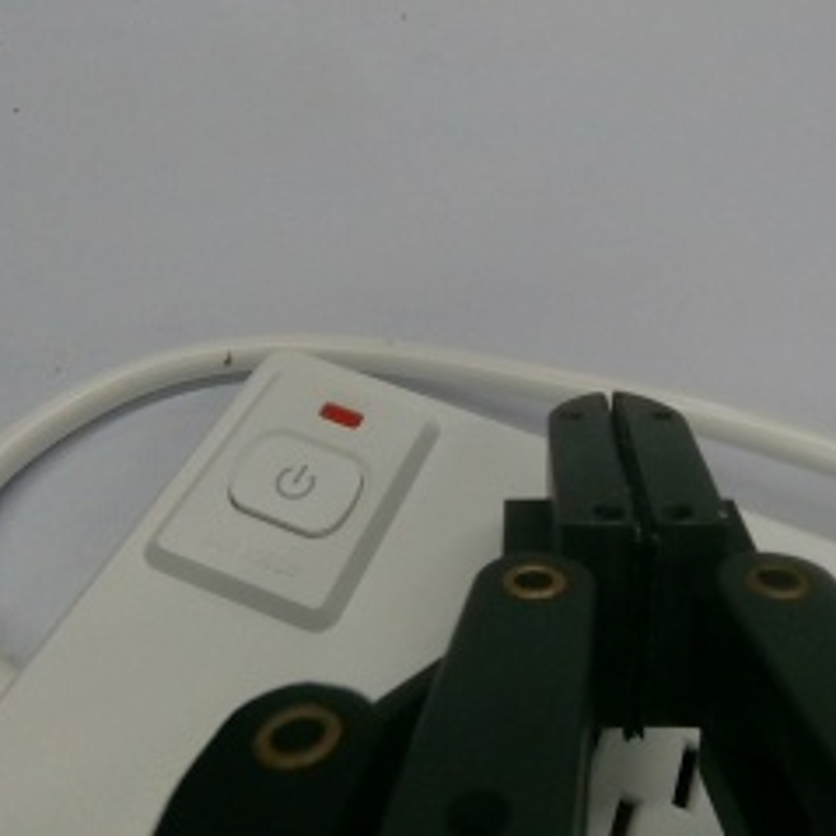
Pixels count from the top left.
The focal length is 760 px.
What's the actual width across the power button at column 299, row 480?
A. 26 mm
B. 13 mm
B.
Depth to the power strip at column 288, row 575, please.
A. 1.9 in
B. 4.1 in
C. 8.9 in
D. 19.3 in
B.
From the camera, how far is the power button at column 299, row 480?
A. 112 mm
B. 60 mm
A.
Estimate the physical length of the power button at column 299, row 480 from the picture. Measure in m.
0.019 m
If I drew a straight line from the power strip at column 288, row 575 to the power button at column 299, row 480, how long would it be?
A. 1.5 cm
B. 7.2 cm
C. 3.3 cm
A.
